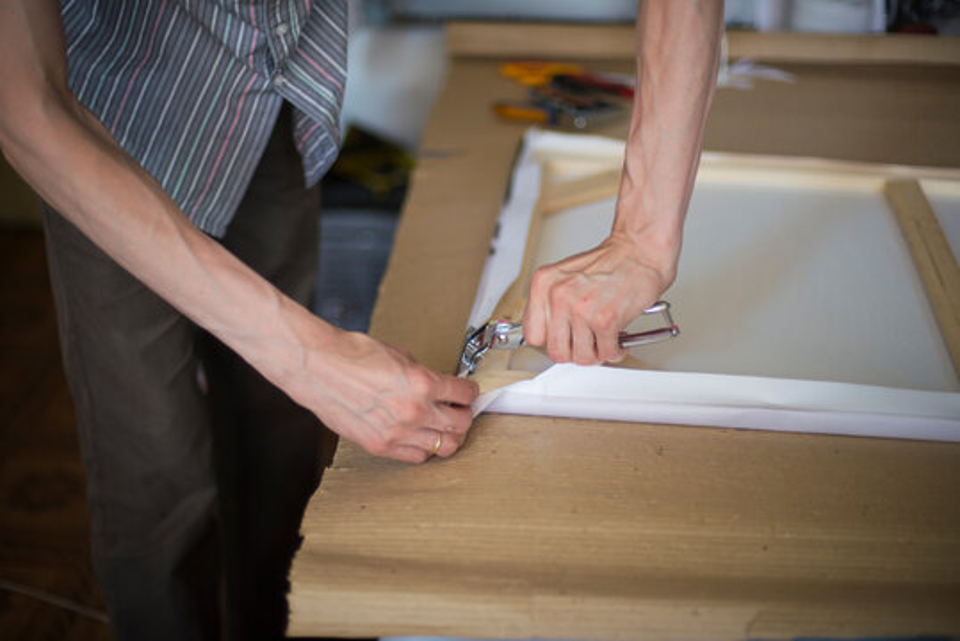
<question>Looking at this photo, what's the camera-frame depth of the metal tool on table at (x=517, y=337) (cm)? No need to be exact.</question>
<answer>108 centimeters</answer>
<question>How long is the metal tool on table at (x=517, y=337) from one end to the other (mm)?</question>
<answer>170 millimeters</answer>
